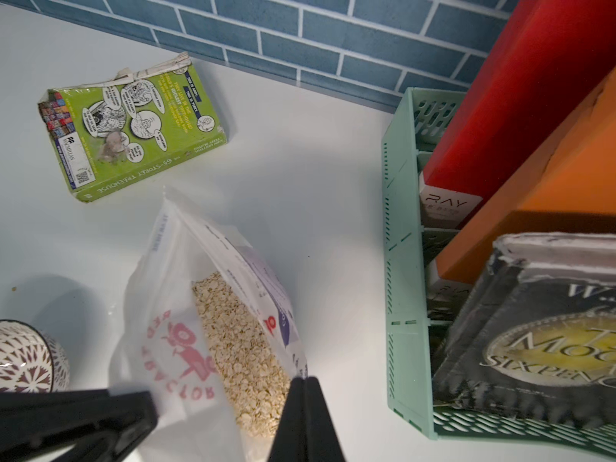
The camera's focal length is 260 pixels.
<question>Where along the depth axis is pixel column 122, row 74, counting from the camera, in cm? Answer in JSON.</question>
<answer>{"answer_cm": 33.1}</answer>
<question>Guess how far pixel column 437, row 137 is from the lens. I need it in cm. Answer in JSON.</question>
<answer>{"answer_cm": 35.5}</answer>
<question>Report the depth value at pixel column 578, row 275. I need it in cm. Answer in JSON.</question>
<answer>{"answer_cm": 13.7}</answer>
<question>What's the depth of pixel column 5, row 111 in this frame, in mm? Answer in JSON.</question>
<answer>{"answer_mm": 356}</answer>
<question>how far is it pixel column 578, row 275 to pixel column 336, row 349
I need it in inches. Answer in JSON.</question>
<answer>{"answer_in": 8.6}</answer>
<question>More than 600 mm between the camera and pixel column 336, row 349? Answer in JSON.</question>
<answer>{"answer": false}</answer>
